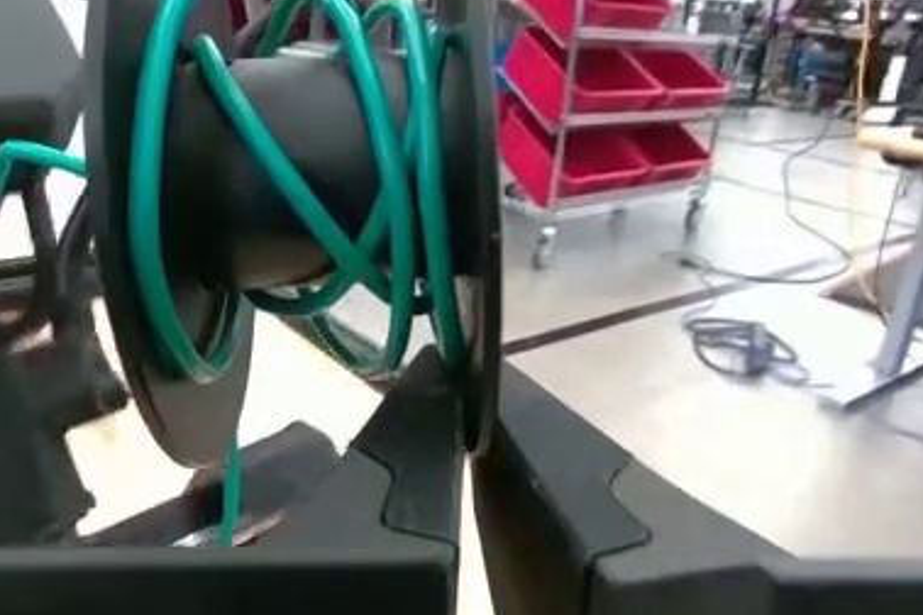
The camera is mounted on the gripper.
* **gap fingertips the small black spool:** 37 millimeters
